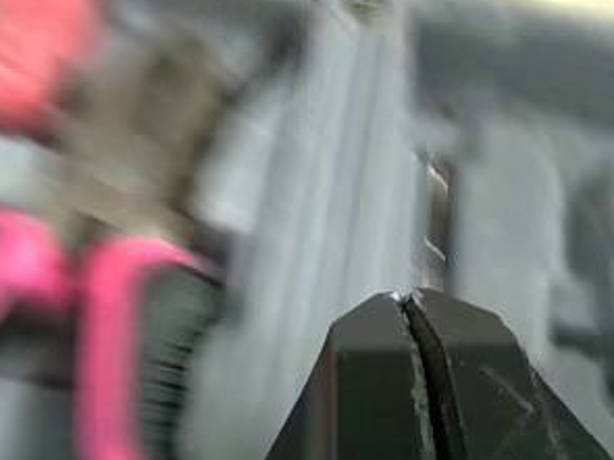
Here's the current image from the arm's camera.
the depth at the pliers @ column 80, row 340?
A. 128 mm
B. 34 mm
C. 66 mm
A

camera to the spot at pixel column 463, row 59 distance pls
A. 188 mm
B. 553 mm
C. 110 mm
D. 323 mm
A

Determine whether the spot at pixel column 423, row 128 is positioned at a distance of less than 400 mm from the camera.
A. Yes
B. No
A

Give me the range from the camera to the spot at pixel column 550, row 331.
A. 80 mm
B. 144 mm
B

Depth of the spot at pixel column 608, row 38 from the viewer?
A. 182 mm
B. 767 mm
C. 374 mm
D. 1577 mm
A

